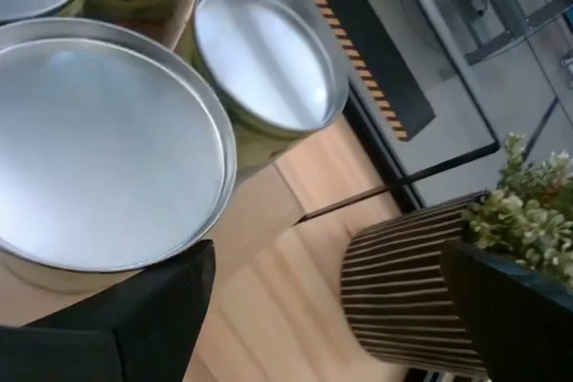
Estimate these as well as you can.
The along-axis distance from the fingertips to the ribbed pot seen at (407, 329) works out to 0.10 metres.
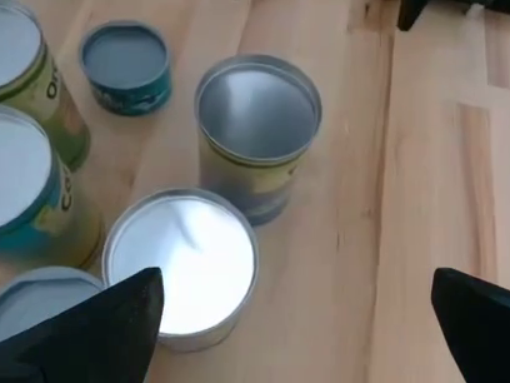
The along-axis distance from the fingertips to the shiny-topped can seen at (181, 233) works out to 0.07 metres.
